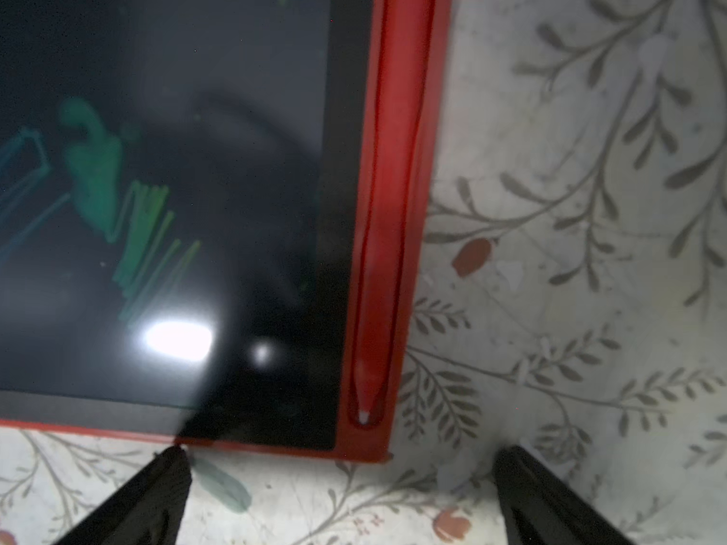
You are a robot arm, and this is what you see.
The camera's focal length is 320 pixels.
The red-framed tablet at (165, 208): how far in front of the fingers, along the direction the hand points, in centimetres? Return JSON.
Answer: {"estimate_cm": 1.3}
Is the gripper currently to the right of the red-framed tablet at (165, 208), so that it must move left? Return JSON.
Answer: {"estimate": true}
